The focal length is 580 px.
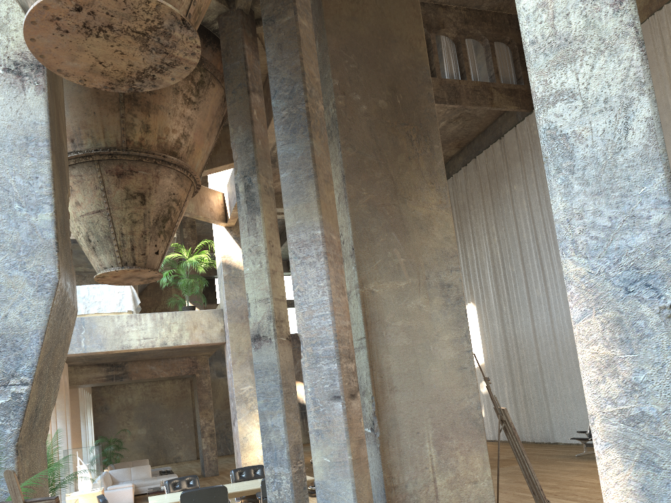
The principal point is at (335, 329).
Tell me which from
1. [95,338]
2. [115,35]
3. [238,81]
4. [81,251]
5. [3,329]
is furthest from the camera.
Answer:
[81,251]

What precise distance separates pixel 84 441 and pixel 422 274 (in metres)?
18.8

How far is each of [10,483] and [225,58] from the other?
5622 mm

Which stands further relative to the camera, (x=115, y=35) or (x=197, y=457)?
(x=197, y=457)

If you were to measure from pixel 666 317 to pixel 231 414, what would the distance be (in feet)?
36.1

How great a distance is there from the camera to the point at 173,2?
108 inches

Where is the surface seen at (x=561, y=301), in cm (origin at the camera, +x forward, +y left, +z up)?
(1451, -571, 70)

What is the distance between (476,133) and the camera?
17540mm

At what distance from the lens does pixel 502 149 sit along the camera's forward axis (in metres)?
16.3

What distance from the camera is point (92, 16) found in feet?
8.68

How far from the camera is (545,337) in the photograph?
15.2m

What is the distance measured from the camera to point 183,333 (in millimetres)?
11767

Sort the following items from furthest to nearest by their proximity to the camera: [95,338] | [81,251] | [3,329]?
1. [81,251]
2. [95,338]
3. [3,329]

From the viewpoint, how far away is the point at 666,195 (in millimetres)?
1625

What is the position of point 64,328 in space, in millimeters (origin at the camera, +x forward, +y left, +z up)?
(4910, 2310, 7)

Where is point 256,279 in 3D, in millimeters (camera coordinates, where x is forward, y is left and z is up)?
(6166, 845, 529)

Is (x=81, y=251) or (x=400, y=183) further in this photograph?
(x=81, y=251)

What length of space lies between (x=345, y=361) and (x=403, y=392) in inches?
42.1

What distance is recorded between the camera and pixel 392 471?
16.5 ft

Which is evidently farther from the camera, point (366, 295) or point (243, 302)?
point (243, 302)

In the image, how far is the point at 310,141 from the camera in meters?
4.46

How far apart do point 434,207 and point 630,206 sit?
4048 mm

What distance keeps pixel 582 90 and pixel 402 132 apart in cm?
409
